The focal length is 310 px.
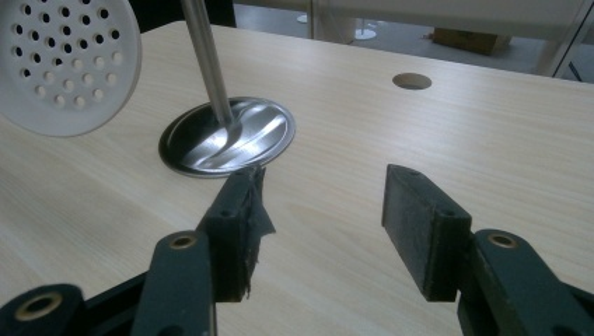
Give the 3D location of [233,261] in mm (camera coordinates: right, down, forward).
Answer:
(-15, 23, 73)

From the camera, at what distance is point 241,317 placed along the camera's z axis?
18.9 cm

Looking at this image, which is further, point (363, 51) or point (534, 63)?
point (534, 63)

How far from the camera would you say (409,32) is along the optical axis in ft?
6.783

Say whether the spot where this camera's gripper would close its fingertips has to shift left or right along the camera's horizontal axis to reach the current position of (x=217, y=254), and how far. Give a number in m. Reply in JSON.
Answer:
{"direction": "left", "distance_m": 0.028}

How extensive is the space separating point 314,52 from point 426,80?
181 mm

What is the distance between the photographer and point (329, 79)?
0.415 m

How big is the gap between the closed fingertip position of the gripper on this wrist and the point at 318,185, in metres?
0.156

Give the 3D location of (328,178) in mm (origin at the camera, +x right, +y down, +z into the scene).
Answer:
(29, 10, 273)

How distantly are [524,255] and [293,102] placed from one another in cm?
33.2

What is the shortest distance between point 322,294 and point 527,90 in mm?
354

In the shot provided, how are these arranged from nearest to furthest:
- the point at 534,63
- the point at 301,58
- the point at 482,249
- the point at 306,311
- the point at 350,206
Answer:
the point at 482,249 → the point at 306,311 → the point at 350,206 → the point at 301,58 → the point at 534,63

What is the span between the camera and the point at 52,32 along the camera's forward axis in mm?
172

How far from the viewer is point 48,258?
9.09 inches

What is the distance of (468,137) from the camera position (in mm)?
303

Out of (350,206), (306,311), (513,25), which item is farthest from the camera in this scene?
(513,25)

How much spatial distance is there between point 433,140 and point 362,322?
197 mm

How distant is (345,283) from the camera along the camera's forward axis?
20.0 cm

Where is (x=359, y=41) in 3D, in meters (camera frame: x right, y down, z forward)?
(0.408, -0.824, 1.976)

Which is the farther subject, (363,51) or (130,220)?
(363,51)

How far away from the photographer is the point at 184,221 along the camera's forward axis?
0.814 feet

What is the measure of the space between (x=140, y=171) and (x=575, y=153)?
0.408m

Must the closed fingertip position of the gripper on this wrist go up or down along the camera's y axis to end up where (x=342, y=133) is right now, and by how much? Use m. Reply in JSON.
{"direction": "up", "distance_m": 0.042}

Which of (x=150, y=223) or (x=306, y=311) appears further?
(x=150, y=223)

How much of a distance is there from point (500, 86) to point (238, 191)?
40.7 cm

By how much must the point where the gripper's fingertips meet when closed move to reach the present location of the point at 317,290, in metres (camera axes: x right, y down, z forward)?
(0.005, 0.073, 0.085)

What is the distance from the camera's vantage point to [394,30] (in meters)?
2.108
